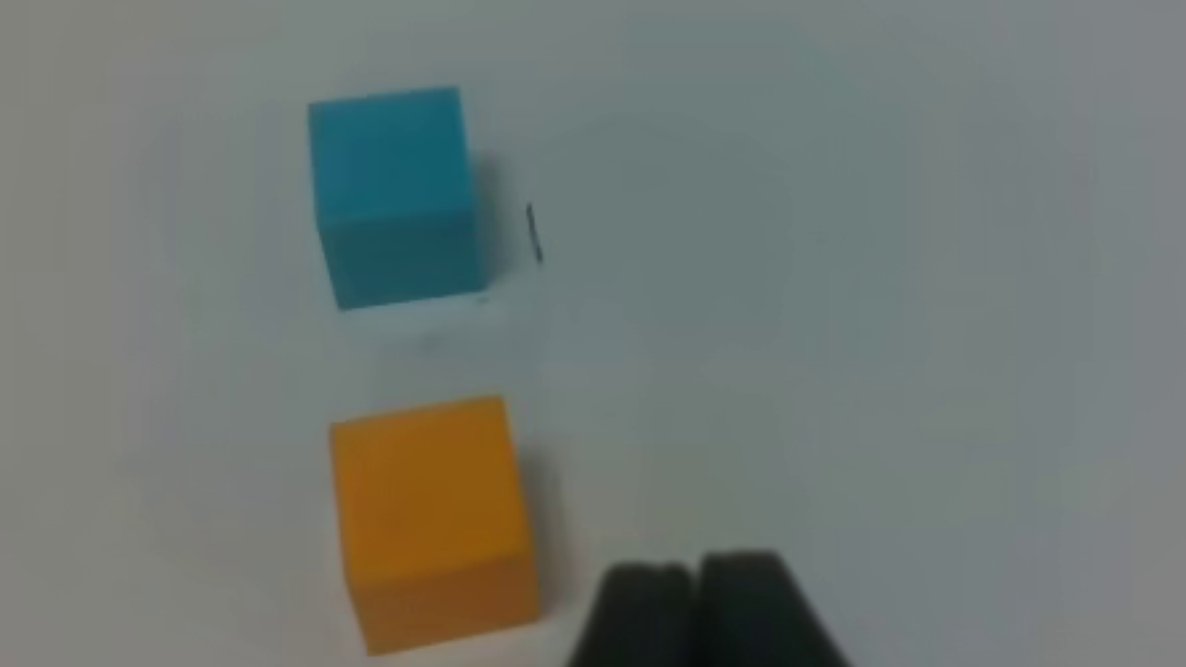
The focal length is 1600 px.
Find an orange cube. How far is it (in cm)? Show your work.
Pixel: (437, 538)
Edges: (409, 412), (454, 636)
Apparent span = sqrt((454 - 409)^2 + (636 - 412)^2) = 228 px
True span: about 5.2 cm
Distance from the camera = focal length * true span / apparent span = 1600 * 5.2 / 228 = 36.5 cm
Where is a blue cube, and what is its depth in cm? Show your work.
Pixel: (389, 152)
Edges: (382, 97), (408, 297)
Apparent span = sqrt((408 - 382)^2 + (297 - 97)^2) = 202 px
True span: about 5.3 cm
Distance from the camera = focal length * true span / apparent span = 1600 * 5.3 / 202 = 42.0 cm
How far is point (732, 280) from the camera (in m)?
0.44
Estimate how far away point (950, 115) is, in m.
0.47
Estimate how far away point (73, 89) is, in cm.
47.8
